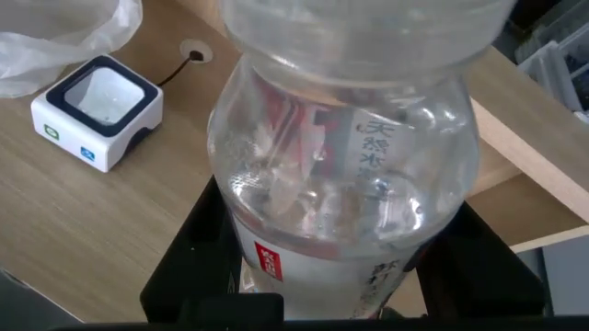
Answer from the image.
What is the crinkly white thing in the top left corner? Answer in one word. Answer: Bag
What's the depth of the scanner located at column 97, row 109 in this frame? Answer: Approx. 34.0 centimetres.
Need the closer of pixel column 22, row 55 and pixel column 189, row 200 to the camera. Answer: Pixel column 22, row 55.
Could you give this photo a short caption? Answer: Gripper holding a clear bottle
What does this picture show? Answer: A black gripper holds a clear plastic bottle with a white and red label above a wooden surface, with a small white and black boxy device and a white plastic bag nearby.
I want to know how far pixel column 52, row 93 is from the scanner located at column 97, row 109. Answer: Approx. 4.5 centimetres.
